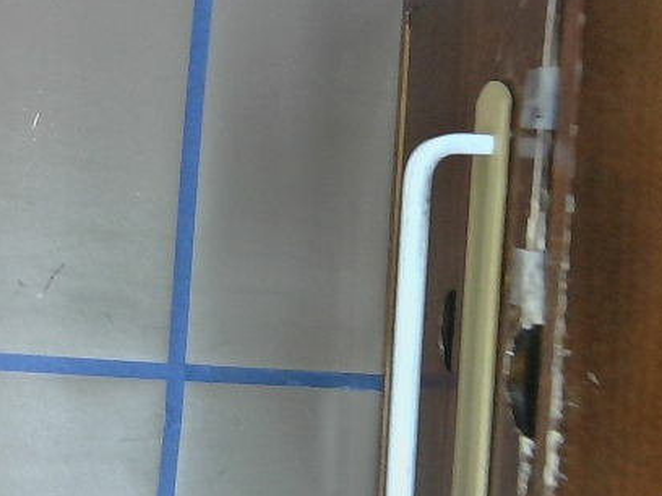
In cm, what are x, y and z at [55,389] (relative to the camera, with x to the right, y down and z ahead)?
(-15.6, 8.1, 42.9)

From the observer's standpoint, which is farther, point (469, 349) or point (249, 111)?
point (249, 111)

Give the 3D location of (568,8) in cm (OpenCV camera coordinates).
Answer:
(7.6, -7.7, 24.4)

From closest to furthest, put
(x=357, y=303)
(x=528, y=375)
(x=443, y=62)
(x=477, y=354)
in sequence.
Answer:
(x=528, y=375), (x=477, y=354), (x=443, y=62), (x=357, y=303)

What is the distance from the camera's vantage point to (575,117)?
241 millimetres

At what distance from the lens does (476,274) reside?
302 mm

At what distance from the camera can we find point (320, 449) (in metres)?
0.463

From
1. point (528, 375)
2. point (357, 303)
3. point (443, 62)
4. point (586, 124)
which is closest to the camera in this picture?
point (586, 124)

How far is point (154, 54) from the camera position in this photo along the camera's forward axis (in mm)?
414

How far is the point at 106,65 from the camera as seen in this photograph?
410 millimetres

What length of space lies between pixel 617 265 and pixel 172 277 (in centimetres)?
26.2

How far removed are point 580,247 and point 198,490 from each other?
300 mm

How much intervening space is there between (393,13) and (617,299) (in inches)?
9.82

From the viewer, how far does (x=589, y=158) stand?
0.243 m

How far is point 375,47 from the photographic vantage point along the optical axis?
436 mm

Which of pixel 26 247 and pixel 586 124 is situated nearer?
pixel 586 124

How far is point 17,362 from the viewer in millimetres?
423

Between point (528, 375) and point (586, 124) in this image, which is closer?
point (586, 124)

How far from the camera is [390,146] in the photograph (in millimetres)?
446

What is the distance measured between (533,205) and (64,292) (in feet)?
0.896

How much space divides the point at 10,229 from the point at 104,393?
10.6 centimetres

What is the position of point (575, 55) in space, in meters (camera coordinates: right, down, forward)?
(0.077, -0.061, 0.241)

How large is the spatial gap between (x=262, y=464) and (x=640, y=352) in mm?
272
